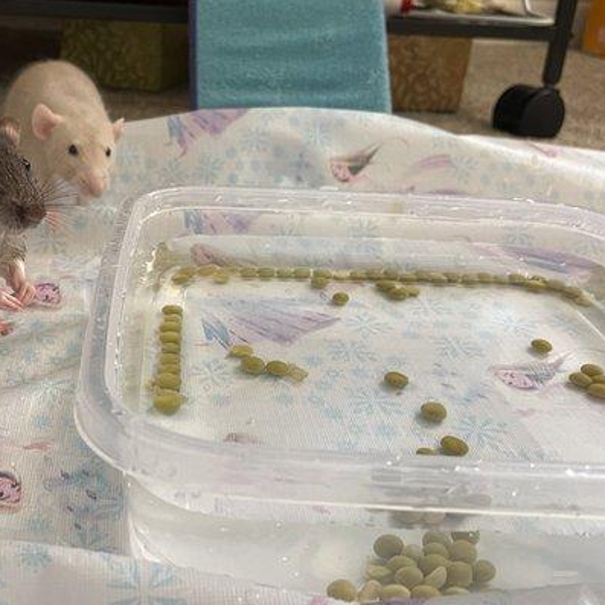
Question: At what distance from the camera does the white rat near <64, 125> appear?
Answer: about 80.3 cm

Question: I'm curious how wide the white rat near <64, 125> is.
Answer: about 5.3 cm

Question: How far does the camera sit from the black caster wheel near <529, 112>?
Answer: about 108.5 cm

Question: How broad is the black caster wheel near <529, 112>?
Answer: about 5.2 cm

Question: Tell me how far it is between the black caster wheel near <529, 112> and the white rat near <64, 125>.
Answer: about 43.0 cm

